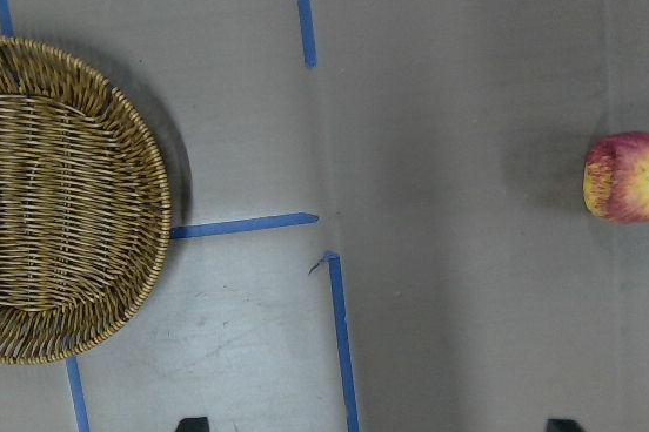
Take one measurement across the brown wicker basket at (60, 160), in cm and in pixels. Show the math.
Real size ≈ 23.9 cm
Edge pixels: (55, 49), (55, 359)
Size in the image = 359 - 49 = 310 px
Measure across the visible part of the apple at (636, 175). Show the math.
Real size ≈ 6.8 cm
Edge pixels: (636, 132), (636, 221)
Size in the image = 221 - 132 = 89 px
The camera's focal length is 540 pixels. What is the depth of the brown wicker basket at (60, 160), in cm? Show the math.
Distance = focal length × real size / size in the image = 540 × 23.9 / 310 = 41.6 cm
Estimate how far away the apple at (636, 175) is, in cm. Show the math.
Distance = focal length × real size / size in the image = 540 × 6.8 / 89 = 41.3 cm
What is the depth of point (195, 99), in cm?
44.3
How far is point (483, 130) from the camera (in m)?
0.45
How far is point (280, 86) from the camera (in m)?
0.44
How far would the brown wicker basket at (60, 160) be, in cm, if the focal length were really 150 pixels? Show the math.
Distance = focal length × real size / size in the image = 150 × 23.9 / 310 = 11.6 cm
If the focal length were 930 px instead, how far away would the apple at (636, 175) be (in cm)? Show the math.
Distance = focal length × real size / size in the image = 930 × 6.8 / 89 = 71.1 cm
